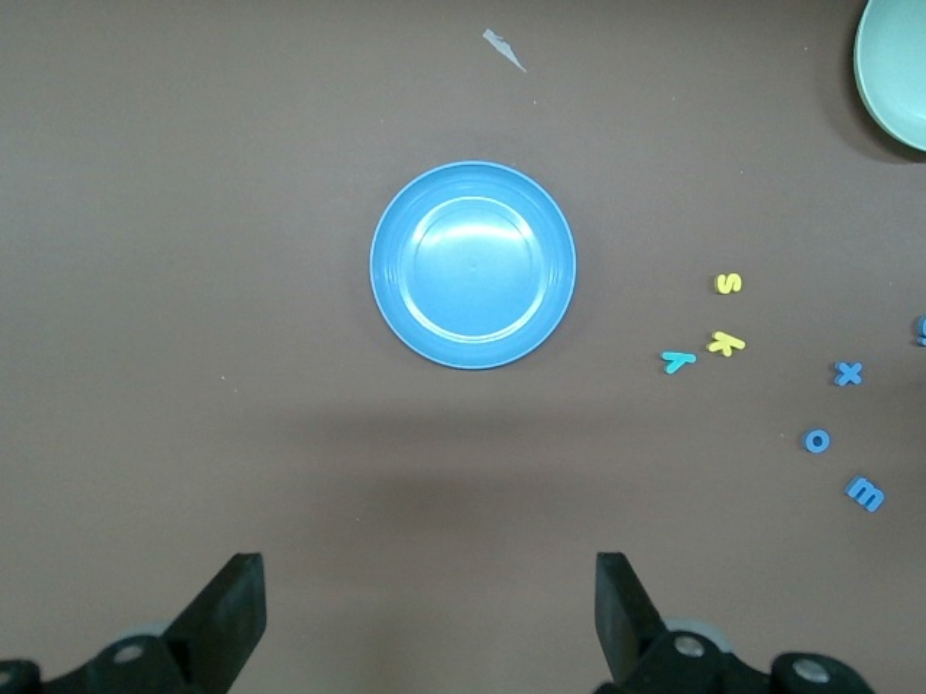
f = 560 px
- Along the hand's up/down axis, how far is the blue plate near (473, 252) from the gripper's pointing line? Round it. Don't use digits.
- up by thirteen centimetres
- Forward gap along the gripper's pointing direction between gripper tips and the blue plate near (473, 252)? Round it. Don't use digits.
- forty centimetres
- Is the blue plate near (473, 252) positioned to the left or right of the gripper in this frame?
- right
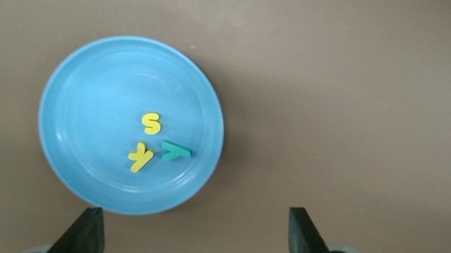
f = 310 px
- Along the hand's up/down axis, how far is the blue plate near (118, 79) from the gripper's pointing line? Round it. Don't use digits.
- up by six centimetres
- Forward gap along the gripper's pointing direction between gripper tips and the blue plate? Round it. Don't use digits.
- eighteen centimetres
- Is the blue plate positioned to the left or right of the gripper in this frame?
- left
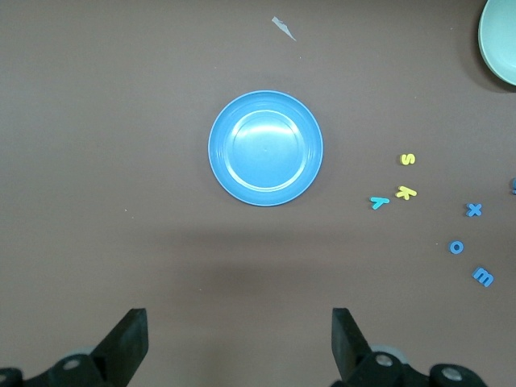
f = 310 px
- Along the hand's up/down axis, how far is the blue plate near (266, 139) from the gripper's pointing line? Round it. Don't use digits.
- up by thirteen centimetres
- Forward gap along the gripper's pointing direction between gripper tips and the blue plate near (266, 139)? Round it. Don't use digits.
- forty centimetres
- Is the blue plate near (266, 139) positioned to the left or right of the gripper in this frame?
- right
